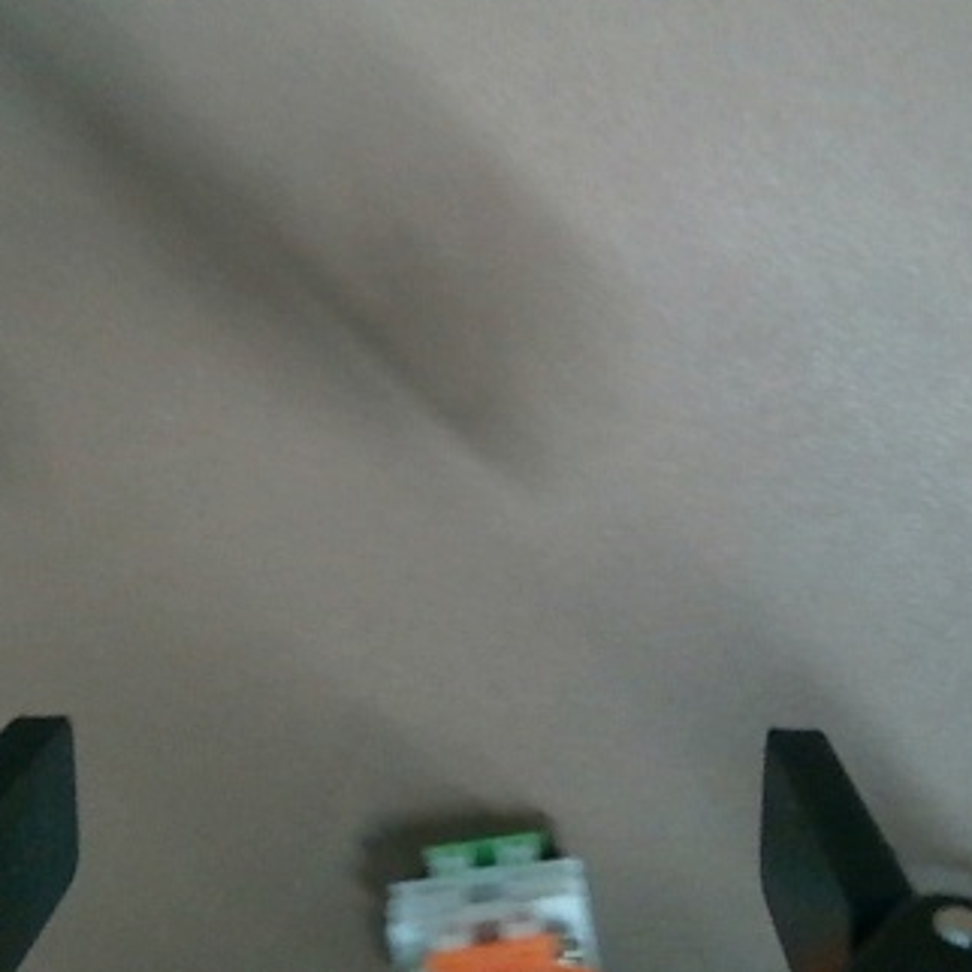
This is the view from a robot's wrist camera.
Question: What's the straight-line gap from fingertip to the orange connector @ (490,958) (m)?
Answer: about 0.070 metres

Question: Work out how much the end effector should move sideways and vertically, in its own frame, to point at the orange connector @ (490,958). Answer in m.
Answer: right: 0.009 metres; down: 0.053 metres

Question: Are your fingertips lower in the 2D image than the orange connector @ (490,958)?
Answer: no

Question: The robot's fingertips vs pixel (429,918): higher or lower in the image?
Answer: higher

